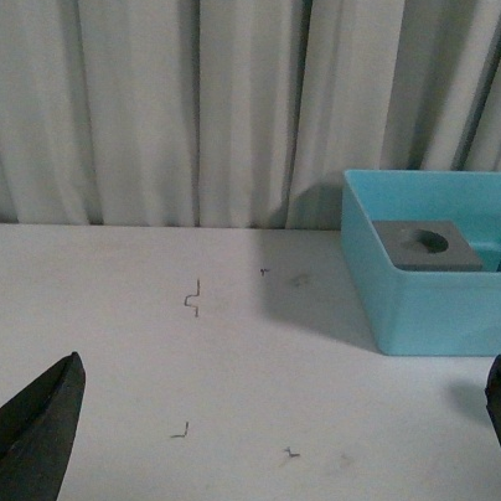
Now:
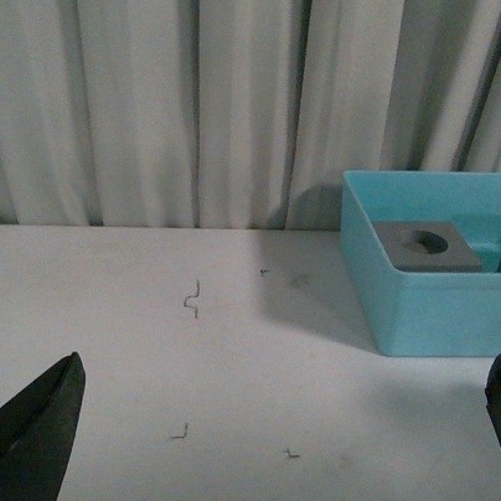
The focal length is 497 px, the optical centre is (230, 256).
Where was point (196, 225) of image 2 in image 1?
[196, 224]
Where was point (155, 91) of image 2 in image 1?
[156, 90]
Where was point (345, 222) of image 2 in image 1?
[345, 221]
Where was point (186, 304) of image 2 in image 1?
[187, 303]
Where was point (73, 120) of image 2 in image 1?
[74, 120]
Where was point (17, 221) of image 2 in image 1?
[18, 220]
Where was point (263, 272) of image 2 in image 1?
[263, 271]
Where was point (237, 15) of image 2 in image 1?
[238, 14]
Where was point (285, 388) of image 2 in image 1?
[286, 388]
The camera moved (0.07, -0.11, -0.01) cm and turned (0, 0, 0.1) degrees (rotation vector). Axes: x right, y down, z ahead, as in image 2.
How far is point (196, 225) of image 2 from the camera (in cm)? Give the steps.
Match in image 1: (196, 224)
Lens distortion: small
Without the rotation = (196, 224) rotated by (0, 0, -0.1) degrees = (196, 224)
Shift in y = 224 - 225 = -1 px, too small to triangulate
Estimated depth ≈ 69.2 cm
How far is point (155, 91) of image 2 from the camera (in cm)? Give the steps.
Match in image 1: (156, 90)
Lens distortion: small
Without the rotation = (156, 90) rotated by (0, 0, -0.1) degrees = (156, 90)
Shift in x = 156 - 155 = 1 px, too small to triangulate
Estimated depth ≈ 58.0 cm
